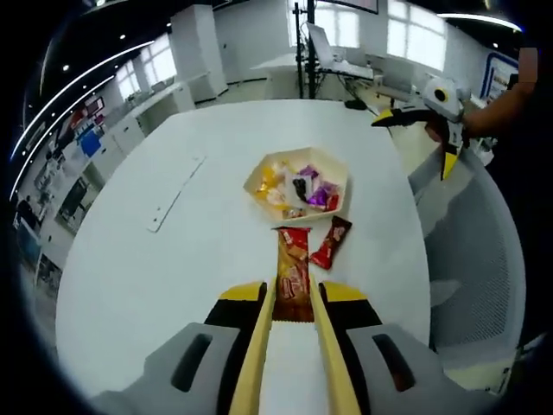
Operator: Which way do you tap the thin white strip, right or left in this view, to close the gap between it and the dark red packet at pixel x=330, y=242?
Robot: right
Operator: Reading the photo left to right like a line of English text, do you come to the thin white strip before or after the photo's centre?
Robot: before
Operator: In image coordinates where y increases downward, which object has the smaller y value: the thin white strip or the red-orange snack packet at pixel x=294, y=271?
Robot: the thin white strip
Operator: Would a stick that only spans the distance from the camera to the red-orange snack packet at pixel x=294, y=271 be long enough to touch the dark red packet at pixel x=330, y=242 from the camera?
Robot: no
